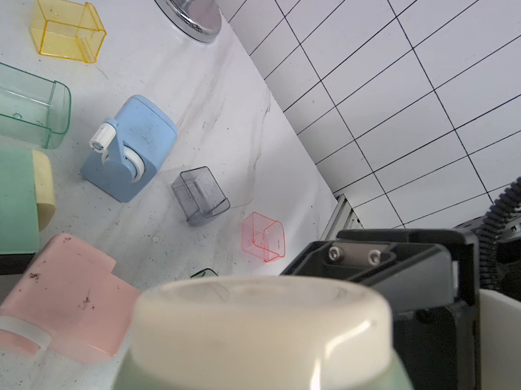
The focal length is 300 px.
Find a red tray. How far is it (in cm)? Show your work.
Location: (263, 243)
Opposite edges: (263, 215), (263, 261)
Size in pixels = 261 - 215 = 46 px
Physical size ≈ 7.2 cm
Distance from the camera = focal length · physical size / size in pixels = 300 · 7.2 / 46 = 47.0 cm
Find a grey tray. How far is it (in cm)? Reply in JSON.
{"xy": [201, 193], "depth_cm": 40.9}
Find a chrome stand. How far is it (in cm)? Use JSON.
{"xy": [187, 0], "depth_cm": 51.0}
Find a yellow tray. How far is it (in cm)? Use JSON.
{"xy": [68, 28], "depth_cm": 31.0}
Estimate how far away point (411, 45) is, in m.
0.548
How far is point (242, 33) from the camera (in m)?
0.676
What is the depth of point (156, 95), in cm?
41.7
